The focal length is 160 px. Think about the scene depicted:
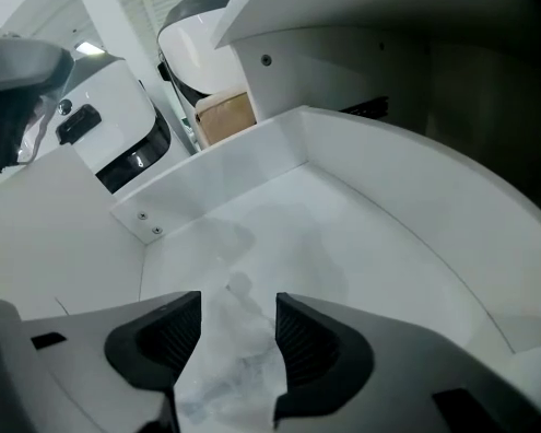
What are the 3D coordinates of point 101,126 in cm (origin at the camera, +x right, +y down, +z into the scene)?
(-54.6, -30.4, 32.5)

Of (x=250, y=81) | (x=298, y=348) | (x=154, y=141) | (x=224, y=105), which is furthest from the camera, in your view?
(x=154, y=141)

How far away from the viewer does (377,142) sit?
12.1cm

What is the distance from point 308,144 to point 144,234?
0.902 feet

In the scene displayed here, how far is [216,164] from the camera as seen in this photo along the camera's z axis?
0.625 ft

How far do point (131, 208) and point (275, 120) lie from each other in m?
0.22

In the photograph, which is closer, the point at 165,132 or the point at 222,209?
the point at 222,209

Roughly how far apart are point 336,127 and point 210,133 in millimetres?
235

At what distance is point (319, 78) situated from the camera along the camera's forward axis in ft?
0.65

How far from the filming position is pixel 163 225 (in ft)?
0.68

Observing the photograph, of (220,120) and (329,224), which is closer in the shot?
(329,224)

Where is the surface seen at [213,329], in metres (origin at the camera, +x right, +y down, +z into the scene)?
(-0.046, 0.100, 0.122)

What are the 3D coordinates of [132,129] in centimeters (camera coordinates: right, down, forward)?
(-46.0, -30.2, 40.1)

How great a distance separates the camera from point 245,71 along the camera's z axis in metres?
0.16

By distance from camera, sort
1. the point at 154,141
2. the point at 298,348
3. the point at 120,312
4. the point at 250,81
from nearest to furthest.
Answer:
the point at 120,312 < the point at 298,348 < the point at 250,81 < the point at 154,141

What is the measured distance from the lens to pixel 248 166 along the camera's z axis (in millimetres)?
211

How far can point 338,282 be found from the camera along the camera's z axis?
0.417 ft

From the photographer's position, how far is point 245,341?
0.370 feet

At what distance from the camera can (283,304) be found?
9.9 cm

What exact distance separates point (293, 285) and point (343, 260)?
48 millimetres

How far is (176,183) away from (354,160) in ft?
0.67

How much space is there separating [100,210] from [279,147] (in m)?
0.26

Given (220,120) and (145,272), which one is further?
(220,120)
